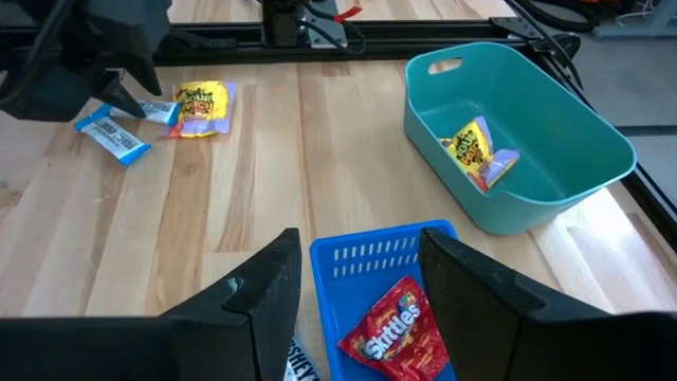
The depth at the point at (374, 182) is 36.3 cm.
Relative to the camera, the point at (147, 70) sits at a depth of 37.1 cm.
Seen from the camera, the point at (364, 305) lies at a depth of 28.4 cm.
Between the blue basket at (372, 254) and the point at (580, 52), the one lying at greater depth is the point at (580, 52).
The picture puts the point at (650, 21) at a depth of 213.7 cm.
The straight-line distance between the blue basket at (372, 254) and the point at (147, 70) is 31.0 cm.
A straight line from the point at (374, 182) to the point at (580, 52) would be 236.8 cm long.
The depth at the point at (281, 42) is 45.7 cm.
